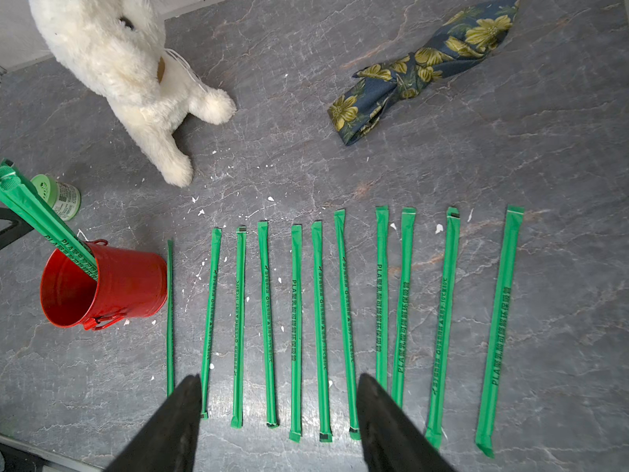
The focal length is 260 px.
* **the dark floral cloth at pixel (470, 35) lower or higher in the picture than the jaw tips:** higher
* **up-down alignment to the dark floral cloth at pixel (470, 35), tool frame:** up by 0.14m
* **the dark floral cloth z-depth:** 0.28m
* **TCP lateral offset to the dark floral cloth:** right by 0.20m
